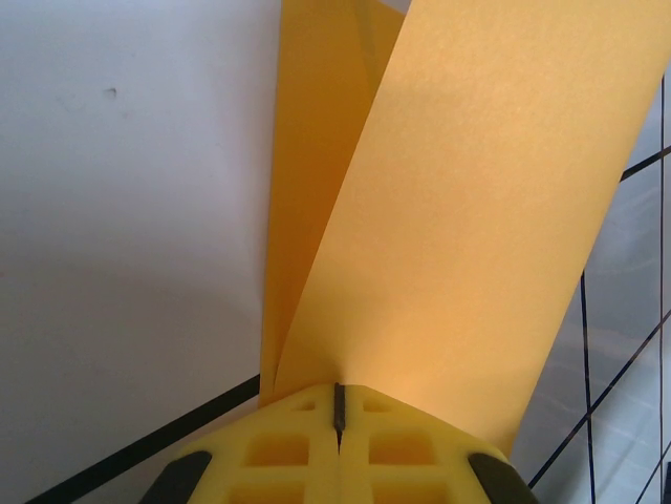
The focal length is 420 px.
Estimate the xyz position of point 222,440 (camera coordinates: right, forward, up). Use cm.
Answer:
(-1.8, 6.7, -3.0)

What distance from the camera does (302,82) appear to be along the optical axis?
0.273 feet

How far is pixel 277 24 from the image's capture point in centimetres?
7.9

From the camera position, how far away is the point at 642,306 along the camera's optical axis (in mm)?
220

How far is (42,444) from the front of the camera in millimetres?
62

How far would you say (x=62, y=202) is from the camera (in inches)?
2.39

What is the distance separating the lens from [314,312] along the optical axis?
87 millimetres

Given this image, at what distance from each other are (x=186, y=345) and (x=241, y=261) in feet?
0.059

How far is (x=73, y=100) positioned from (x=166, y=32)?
1.9 centimetres

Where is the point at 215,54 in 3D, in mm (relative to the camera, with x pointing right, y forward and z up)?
(-21, 72, 35)

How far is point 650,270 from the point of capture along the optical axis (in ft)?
0.733

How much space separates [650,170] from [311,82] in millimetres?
208

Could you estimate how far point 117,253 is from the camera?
6.6 centimetres

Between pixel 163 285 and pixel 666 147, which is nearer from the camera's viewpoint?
pixel 163 285

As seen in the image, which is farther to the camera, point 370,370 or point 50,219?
point 370,370

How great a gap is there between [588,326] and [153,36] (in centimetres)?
19.3

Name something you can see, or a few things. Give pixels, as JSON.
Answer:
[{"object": "paper", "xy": [461, 210]}]
